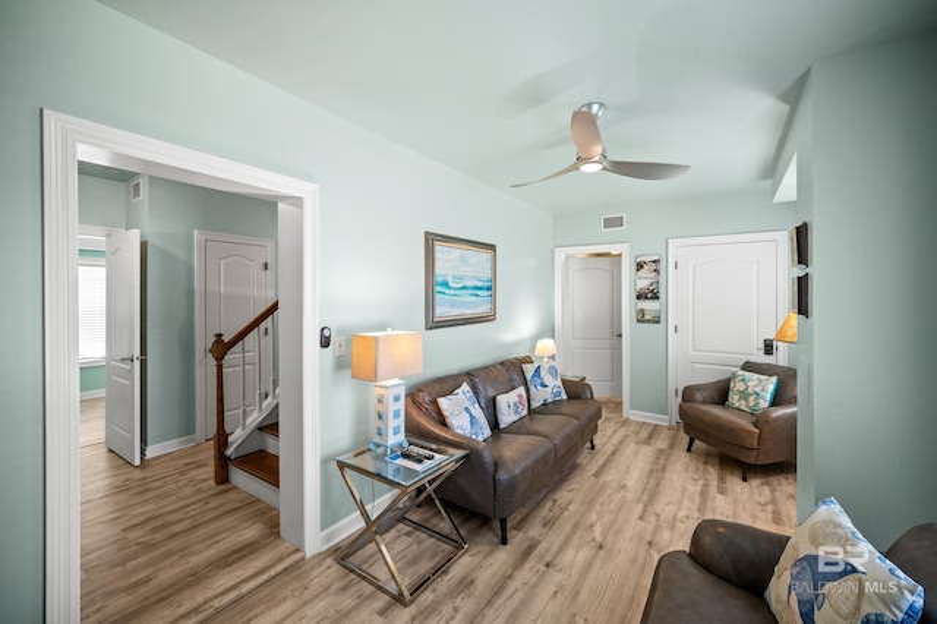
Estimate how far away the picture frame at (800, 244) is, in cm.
217.1
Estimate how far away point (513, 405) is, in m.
3.512
